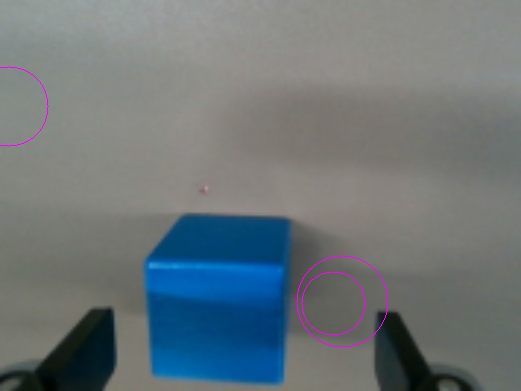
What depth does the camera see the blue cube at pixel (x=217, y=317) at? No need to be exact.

158 mm

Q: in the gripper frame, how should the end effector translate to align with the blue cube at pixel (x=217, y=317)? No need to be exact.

left 11 mm, up 5 mm

